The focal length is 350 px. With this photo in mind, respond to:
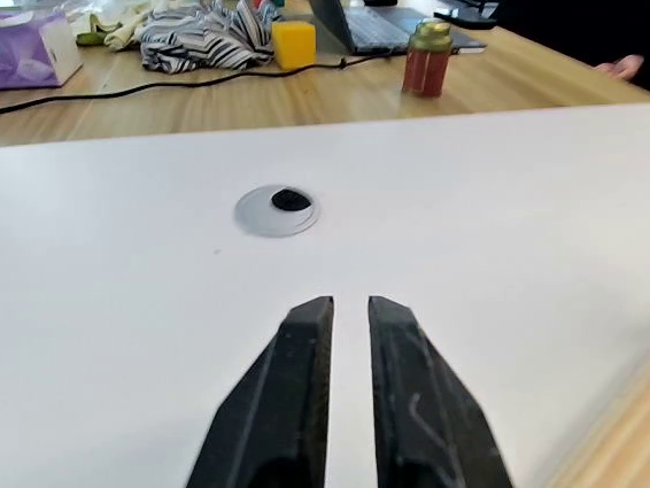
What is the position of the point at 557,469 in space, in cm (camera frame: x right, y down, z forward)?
(9.2, 8.9, 12.7)

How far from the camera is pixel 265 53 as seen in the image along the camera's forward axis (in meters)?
0.561

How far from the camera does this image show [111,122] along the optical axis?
39.6cm

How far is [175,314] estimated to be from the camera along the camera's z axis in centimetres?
18.6

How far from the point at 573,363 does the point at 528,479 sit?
0.065 m

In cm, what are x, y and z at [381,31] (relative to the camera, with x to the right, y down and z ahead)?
(10.9, -40.2, 69.7)

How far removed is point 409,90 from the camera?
1.551ft

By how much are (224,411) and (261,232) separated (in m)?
0.183

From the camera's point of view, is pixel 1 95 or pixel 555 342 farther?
pixel 1 95

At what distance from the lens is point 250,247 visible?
0.744 ft

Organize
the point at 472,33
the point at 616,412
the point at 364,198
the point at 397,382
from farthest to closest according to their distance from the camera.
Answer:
the point at 472,33 > the point at 364,198 > the point at 616,412 > the point at 397,382

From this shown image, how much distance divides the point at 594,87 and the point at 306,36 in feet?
1.420

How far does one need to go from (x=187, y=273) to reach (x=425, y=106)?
0.370 metres

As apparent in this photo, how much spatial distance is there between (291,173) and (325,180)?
3.0 centimetres

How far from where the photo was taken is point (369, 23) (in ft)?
2.433

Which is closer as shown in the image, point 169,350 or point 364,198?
point 169,350

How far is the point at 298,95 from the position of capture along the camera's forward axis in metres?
0.467

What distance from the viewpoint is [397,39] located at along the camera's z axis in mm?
658

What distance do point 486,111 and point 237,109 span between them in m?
0.304

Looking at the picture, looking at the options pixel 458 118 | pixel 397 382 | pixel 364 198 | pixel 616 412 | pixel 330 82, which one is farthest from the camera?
pixel 330 82

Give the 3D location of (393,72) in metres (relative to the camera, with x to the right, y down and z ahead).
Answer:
(0.104, -0.255, 0.543)

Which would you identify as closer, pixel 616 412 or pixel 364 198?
pixel 616 412

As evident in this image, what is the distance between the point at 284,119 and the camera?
0.412 meters
